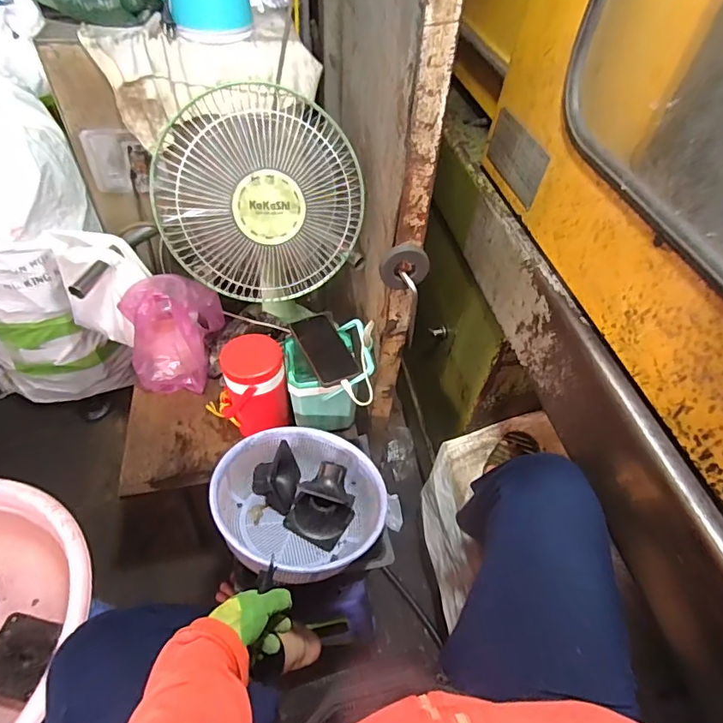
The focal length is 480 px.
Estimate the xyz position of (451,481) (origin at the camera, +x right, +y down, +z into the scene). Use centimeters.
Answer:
(19.4, 25.8, 102.8)

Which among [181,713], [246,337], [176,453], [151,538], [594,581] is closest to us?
[181,713]

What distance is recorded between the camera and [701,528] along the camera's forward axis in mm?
462

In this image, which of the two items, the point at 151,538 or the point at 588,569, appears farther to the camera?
the point at 151,538

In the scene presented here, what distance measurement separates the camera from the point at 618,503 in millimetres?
562

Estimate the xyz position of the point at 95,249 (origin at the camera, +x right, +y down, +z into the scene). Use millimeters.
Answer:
(-510, -214, 933)

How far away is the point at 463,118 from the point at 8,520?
1121mm

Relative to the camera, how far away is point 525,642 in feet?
1.500

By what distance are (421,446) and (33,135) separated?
1141 mm

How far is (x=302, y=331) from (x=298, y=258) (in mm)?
328

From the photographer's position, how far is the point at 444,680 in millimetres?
438

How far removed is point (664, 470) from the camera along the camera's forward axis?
501mm

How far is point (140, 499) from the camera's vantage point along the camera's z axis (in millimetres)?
1246

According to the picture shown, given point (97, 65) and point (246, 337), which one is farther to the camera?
point (97, 65)

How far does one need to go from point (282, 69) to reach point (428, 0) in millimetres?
648

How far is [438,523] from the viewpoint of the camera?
1.059 metres

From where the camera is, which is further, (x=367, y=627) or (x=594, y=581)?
(x=367, y=627)

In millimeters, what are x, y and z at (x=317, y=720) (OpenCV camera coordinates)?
(-37, 304, 403)

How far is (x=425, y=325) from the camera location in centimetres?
127.6

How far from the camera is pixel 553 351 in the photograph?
26.46 inches

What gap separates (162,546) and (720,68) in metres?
1.383

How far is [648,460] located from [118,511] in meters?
1.265

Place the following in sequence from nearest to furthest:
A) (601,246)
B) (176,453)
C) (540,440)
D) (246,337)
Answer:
1. (601,246)
2. (246,337)
3. (176,453)
4. (540,440)
